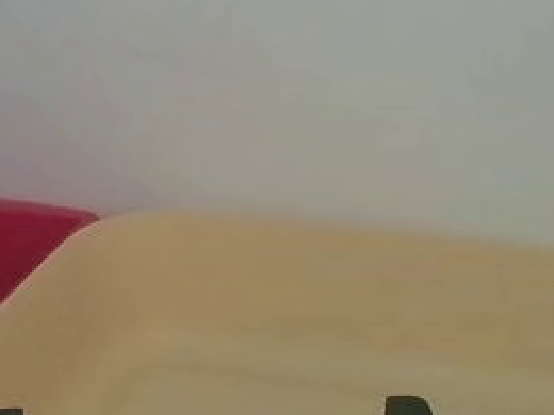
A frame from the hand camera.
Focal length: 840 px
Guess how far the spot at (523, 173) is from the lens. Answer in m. I'd estimate 0.422 m.
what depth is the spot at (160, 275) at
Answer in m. The spot at (160, 275) sits about 0.446 m away.
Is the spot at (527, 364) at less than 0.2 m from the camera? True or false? false
